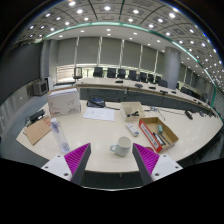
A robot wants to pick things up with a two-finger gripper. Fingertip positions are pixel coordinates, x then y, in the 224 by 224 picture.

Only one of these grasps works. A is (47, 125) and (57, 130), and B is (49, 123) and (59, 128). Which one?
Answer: B

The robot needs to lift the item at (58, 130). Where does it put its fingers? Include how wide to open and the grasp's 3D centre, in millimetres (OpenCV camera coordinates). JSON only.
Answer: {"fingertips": [[49, 123], [63, 122]], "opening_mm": 83, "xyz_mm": [-281, 59, 367]}

